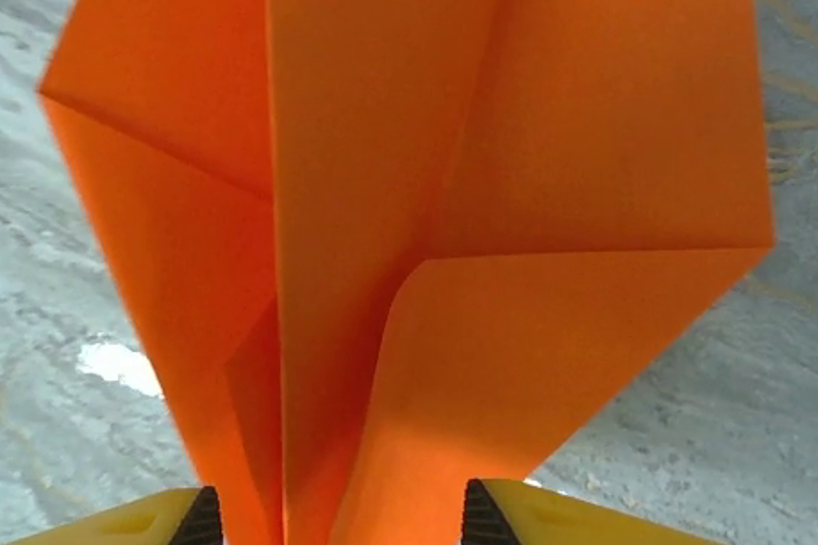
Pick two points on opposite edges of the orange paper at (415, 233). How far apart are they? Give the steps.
Physical size: about 10.1 cm
Endpoints: (108, 261), (766, 203)
Apparent size = sqrt((766 - 108)^2 + (261 - 203)^2) = 661 px
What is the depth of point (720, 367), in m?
0.116
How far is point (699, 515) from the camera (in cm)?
12.1
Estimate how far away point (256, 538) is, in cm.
11.8
